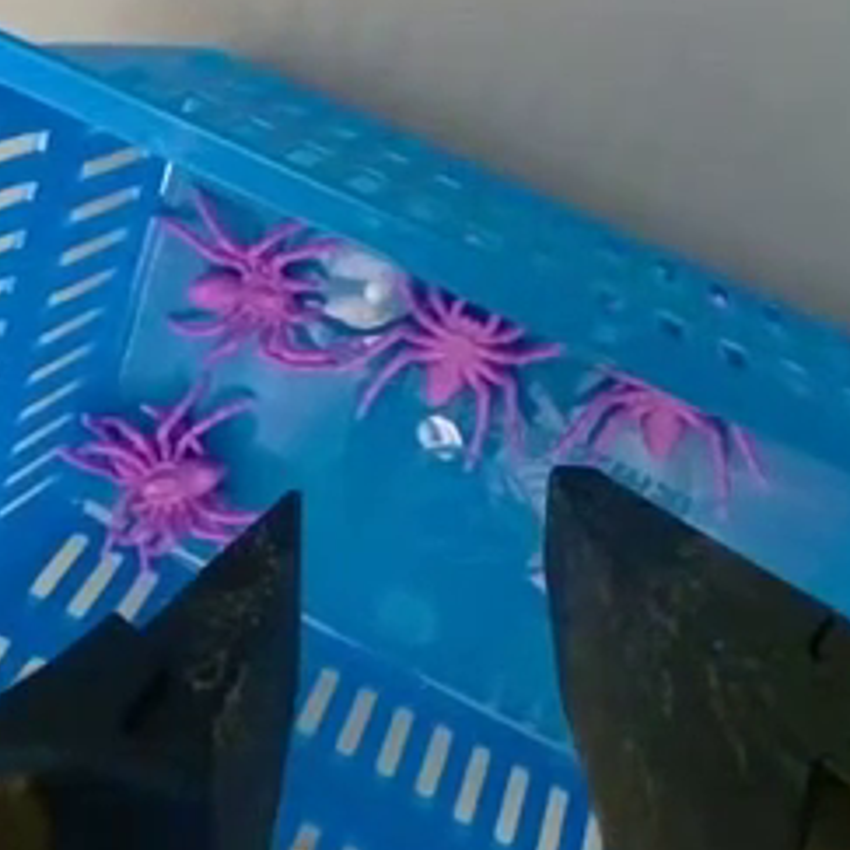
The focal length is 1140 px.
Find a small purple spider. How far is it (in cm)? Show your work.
Position in the image: (470, 348)
Opposite edges: (375, 340), (515, 406)
Span in pixels = sqrt((515 - 375)^2 + (406 - 340)^2) = 155 px
Physical span: about 2.3 cm
Depth = focal length * physical span / span in pixels = 1140 * 2.3 / 155 = 16.9 cm
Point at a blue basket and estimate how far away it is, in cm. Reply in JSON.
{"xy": [36, 162], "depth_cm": 14.3}
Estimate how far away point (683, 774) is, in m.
0.07
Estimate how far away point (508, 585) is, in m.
0.18
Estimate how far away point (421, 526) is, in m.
0.18
